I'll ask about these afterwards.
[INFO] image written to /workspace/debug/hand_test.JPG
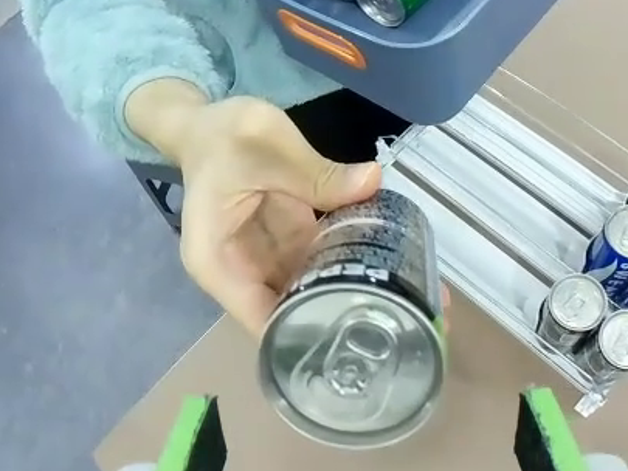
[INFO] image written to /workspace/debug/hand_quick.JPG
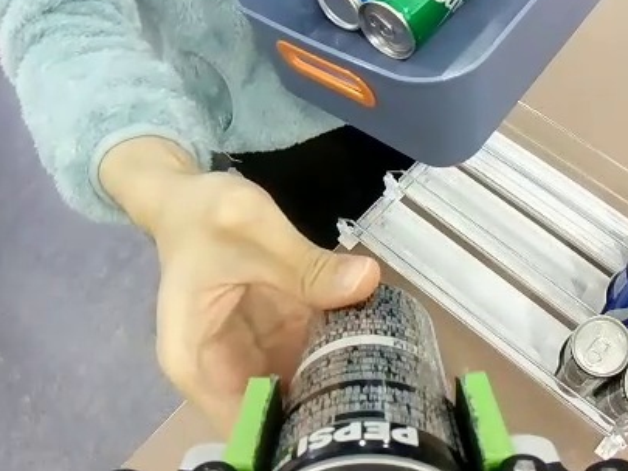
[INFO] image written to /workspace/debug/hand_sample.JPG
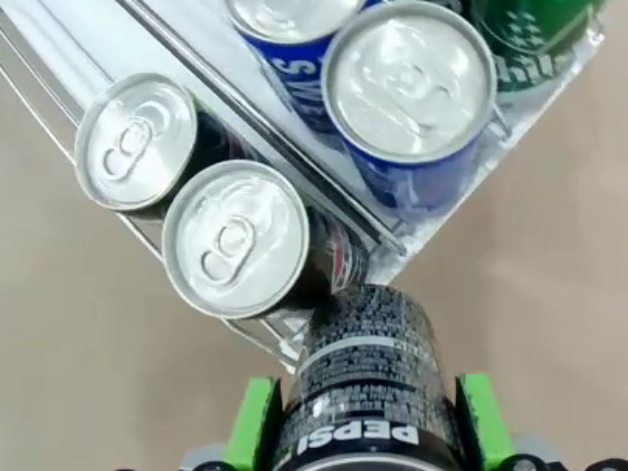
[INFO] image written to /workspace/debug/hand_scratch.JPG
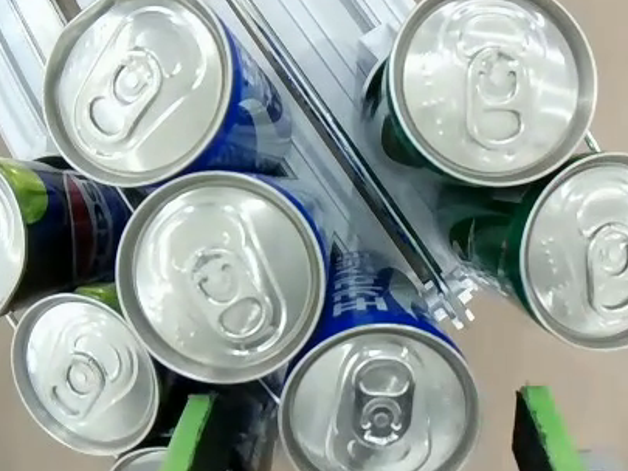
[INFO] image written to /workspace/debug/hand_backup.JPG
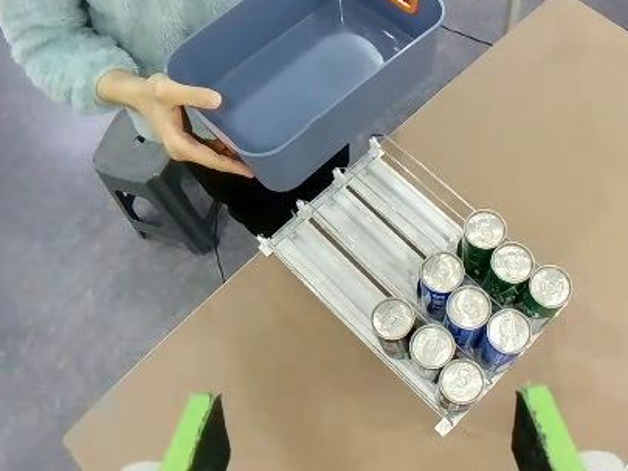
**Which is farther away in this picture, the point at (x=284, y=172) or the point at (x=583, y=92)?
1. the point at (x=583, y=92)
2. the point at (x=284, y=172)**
1

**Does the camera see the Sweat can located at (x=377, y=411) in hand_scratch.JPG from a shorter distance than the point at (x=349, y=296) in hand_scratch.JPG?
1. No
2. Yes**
2

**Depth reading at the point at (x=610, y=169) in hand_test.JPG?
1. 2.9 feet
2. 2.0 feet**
2

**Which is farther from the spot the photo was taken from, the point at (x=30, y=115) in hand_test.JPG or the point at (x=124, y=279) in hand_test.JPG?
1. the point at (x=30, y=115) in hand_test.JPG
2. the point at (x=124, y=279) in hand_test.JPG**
1

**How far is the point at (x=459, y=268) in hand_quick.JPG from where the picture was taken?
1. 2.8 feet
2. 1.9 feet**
2

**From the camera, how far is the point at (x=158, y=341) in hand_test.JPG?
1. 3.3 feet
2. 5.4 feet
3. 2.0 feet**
2

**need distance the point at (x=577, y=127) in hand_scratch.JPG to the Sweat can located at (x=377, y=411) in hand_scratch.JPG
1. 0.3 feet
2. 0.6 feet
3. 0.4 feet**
1

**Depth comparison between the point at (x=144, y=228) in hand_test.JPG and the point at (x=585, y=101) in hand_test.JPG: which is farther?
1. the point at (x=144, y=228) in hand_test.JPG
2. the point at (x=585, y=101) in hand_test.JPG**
1

